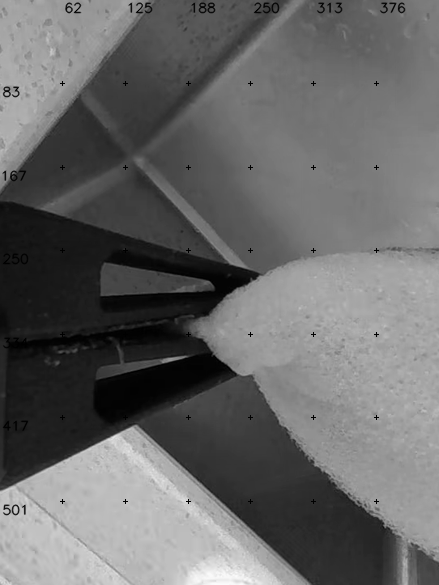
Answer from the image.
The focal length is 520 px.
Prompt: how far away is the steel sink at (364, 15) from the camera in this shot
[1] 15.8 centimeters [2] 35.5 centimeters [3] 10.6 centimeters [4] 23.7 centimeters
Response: 2

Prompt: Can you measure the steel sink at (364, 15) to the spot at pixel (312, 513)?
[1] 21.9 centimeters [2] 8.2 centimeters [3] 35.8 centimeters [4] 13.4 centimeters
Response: 3

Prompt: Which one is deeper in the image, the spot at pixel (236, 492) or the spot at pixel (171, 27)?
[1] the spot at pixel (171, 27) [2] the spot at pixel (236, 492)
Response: 2

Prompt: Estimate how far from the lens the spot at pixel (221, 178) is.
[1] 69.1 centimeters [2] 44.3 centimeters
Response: 2

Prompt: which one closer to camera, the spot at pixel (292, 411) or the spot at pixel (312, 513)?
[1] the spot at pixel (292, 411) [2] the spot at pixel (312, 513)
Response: 1

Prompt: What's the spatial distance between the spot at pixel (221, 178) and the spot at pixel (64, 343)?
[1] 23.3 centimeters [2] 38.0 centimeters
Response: 2

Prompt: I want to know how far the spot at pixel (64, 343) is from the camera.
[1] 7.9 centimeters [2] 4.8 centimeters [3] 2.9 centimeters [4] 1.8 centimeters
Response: 1

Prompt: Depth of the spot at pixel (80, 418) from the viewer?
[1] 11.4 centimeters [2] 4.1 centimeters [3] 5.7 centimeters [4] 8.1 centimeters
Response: 4

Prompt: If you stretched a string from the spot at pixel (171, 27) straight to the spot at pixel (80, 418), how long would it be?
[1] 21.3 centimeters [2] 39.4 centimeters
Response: 1

